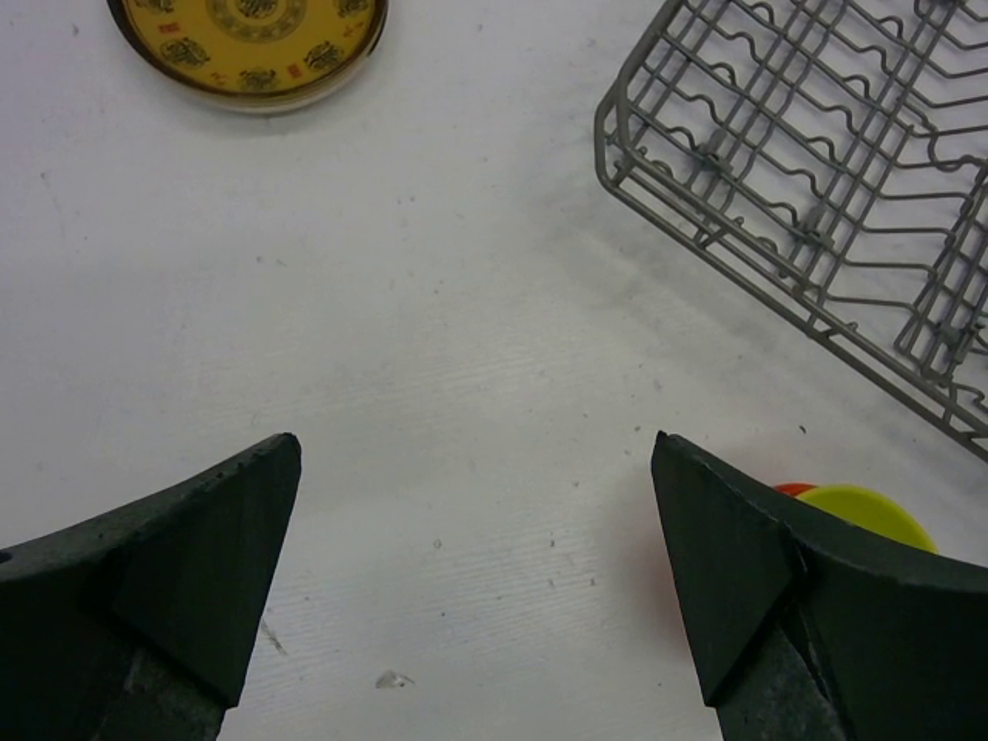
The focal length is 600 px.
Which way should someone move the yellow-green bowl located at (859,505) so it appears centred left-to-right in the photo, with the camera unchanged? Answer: Left
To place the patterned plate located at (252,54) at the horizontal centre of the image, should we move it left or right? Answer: Right
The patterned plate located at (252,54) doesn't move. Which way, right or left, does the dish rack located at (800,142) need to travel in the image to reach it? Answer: Left
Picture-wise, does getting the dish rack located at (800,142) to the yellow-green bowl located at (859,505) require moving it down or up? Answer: Down
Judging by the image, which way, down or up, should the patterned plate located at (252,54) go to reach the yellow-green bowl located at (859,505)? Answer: Down
